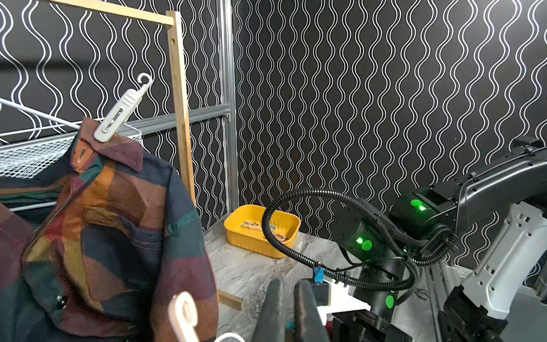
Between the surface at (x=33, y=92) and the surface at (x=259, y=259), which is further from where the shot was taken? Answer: the surface at (x=259, y=259)
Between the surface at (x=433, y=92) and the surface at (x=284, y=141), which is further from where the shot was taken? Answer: the surface at (x=284, y=141)
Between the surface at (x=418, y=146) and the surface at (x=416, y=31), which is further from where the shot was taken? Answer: the surface at (x=418, y=146)
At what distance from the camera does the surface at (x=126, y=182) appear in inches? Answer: 10.8 inches
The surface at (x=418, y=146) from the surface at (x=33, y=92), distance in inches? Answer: 33.6 inches
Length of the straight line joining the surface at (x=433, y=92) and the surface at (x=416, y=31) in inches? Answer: 6.0 inches
